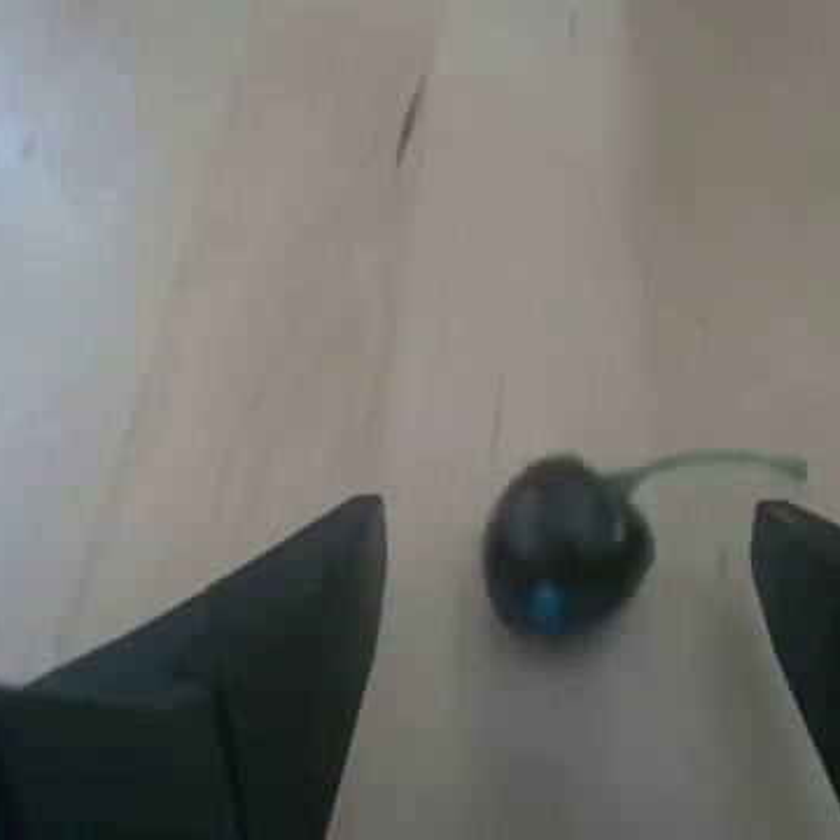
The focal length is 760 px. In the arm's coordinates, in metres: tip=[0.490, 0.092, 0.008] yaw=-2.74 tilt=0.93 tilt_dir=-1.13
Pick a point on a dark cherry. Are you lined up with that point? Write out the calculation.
Dark cherry: pixel (565, 544)
Where the gripper would land if it went straight down: (583, 549)
Offset right in the image: about -0.003 m
Offset up in the image: about 0.000 m
Image right, in the arm's axes = (cos(yaw), sin(yaw)) = (cos(-2.74), sin(-2.74)) = (-0.920, -0.391)
Image up, in the arm's axes = (-sin(yaw), cos(yaw)) = (0.391, -0.920)
Move = offset right * image right + offset up * image up = -0.003 * (-0.920, -0.391) + 0.000 * (0.391, -0.920) = (0.003, 0.001) m
Target = tip + move = (0.490, 0.092) + (0.003, 0.001) = (0.493, 0.093) m
Distance to move = sqrt(0.003^2 + 0.001^2) = 0.003 m
Lined up (within 0.02 m)? 0.003 < 0.02, so yes
